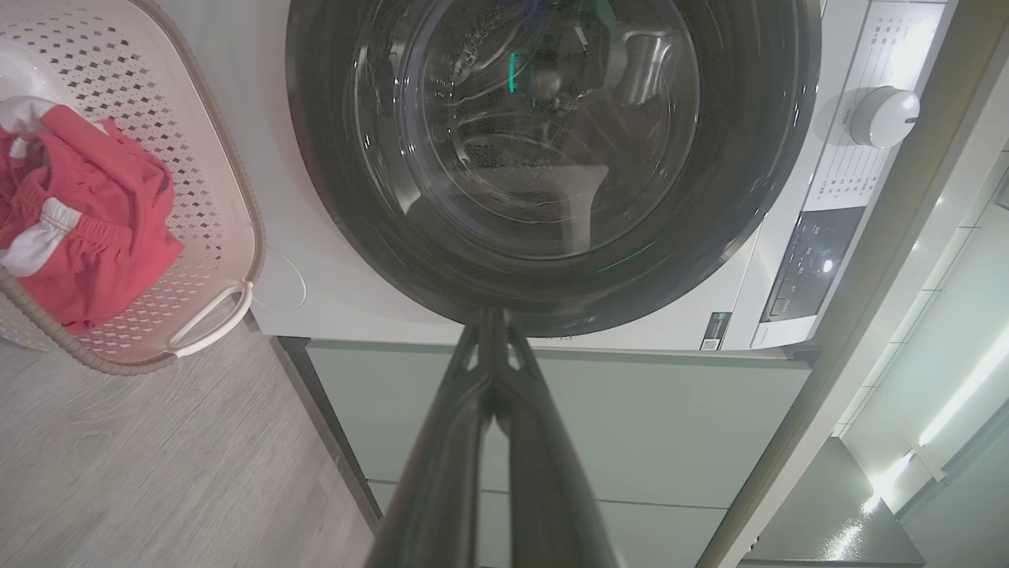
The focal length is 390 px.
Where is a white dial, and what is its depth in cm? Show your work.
Location: (884, 119)
Edge pixels: (877, 146), (893, 86)
Apparent size = sqrt((893 - 877)**2 + (146 - 86)**2) = 62 px
True size ~ 5.5 cm
Depth = focal length * true size / apparent size = 390 * 5.5 / 62 = 34.6 cm
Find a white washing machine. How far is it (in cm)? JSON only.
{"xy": [667, 241], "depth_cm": 42.7}
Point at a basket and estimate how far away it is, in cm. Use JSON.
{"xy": [96, 56], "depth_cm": 33.9}
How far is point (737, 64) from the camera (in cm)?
32.9
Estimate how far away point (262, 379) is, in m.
0.68
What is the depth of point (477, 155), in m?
0.46
